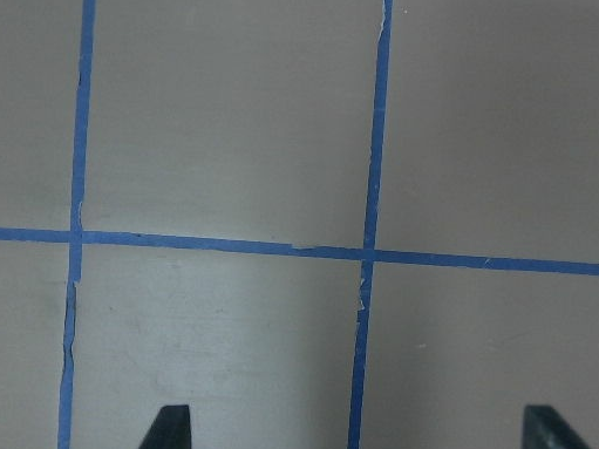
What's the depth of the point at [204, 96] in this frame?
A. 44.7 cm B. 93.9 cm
A
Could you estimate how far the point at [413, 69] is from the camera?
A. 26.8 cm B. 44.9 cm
B
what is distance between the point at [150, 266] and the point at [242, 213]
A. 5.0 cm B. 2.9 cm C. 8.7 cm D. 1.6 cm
C
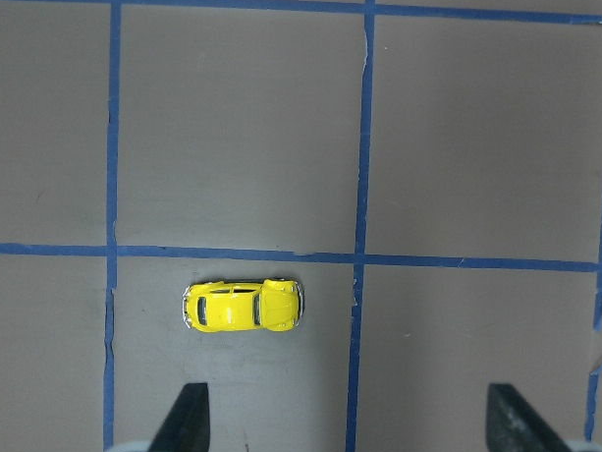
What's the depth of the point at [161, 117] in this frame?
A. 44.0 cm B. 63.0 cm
A
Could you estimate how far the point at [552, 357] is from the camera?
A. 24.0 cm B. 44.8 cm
B
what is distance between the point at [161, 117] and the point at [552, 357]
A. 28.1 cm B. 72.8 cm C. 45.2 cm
C
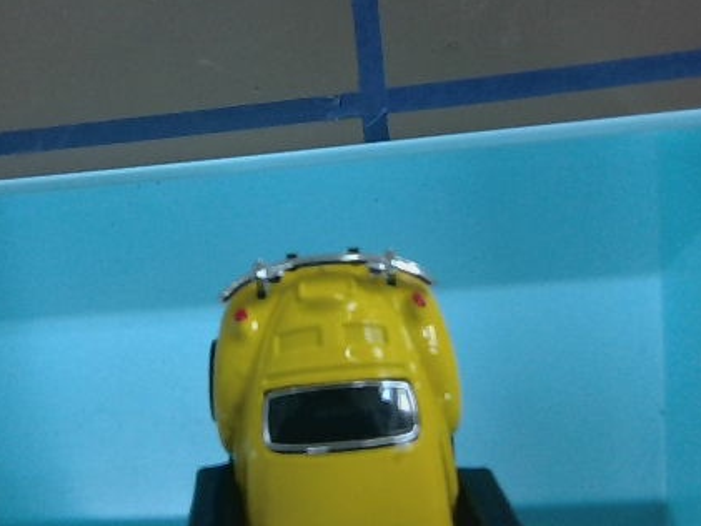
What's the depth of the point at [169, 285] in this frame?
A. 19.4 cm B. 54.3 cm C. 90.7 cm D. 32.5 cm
D
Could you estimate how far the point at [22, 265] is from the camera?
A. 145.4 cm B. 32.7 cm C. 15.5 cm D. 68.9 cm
B
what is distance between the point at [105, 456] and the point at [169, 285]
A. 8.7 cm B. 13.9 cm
A
